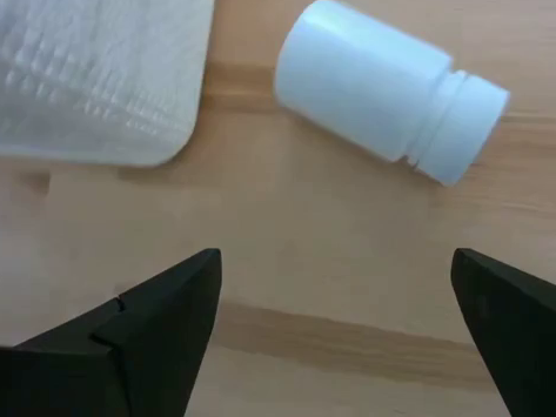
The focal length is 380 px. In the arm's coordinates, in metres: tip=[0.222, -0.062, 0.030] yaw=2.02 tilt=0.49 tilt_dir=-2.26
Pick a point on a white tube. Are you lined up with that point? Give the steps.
White tube: at (368, 81)
Spot straight below the gripper: (363, 262)
Gap right in the picture ~ 0.005 m
Gap up in the picture ~ 0.060 m
Picture right, in the arm's axes = (cos(yaw), sin(yaw)) = (cos(2.02), sin(2.02)) = (-0.434, 0.901)
Picture up, in the arm's axes = (-sin(yaw), cos(yaw)) = (-0.901, -0.434)
Move = gap right * picture right + gap up * picture up = 0.005 * (-0.434, 0.901) + 0.060 * (-0.901, -0.434) = (-0.056, -0.022) m
Target = tip + move = (0.222, -0.062) + (-0.056, -0.022) = (0.166, -0.084) m
Length of the move = sqrt((-0.056)**2 + (-0.022)**2) = 0.060 m
Lined up (within 0.02 m)? 0.060 >= 0.02, so no
